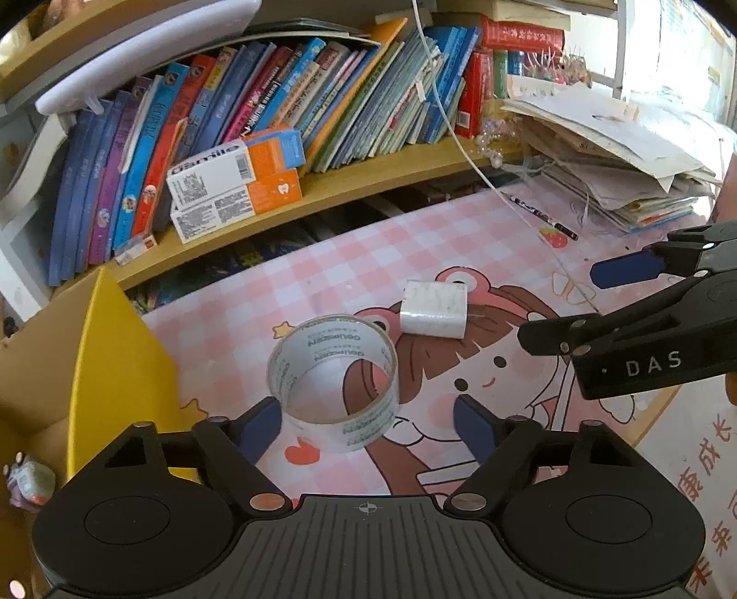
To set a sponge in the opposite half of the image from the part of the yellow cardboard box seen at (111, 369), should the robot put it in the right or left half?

right

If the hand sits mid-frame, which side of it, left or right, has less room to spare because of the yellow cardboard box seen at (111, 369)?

left

